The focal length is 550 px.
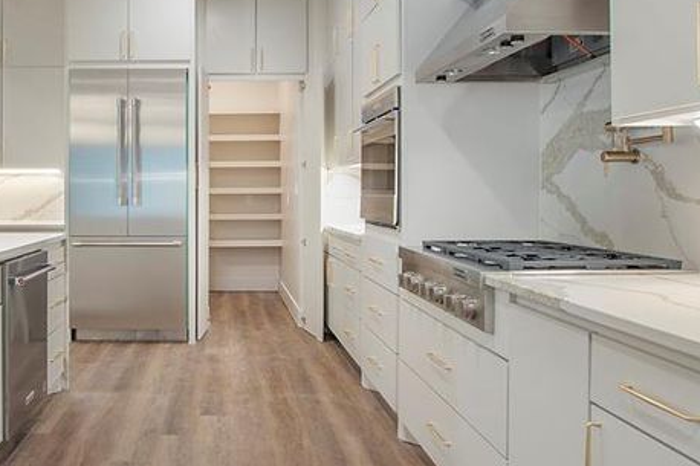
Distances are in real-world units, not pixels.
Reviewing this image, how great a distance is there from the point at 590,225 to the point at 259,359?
2.31 m

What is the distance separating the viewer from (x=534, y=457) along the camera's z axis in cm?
170

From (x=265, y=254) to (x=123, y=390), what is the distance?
3525 millimetres

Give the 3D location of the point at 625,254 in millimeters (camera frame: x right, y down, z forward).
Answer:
(908, 60, 2230)

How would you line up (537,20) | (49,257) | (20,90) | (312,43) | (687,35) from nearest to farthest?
(687,35) → (537,20) → (49,257) → (20,90) → (312,43)

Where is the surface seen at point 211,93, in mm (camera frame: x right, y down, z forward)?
(-1663, -1664, 6322)

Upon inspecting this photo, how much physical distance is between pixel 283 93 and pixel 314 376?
3.55m

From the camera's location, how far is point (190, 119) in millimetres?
3938

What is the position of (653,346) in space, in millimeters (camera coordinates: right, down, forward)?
(552, 208, 1260)

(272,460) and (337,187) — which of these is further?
(337,187)

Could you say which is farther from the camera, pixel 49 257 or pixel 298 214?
pixel 298 214

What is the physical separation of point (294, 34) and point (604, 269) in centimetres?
335

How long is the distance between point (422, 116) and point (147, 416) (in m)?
2.01

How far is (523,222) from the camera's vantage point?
270 centimetres

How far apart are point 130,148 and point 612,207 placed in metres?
2.99

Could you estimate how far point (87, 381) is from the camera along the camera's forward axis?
3219 mm

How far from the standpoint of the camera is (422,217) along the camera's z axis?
2.62m

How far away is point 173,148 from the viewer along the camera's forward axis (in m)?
3.90

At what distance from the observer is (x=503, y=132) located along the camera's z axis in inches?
105

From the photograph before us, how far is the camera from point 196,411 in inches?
114

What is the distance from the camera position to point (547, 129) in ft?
8.60

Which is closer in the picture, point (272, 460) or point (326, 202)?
point (272, 460)

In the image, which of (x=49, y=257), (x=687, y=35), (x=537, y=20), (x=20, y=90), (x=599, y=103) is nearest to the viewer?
(x=687, y=35)
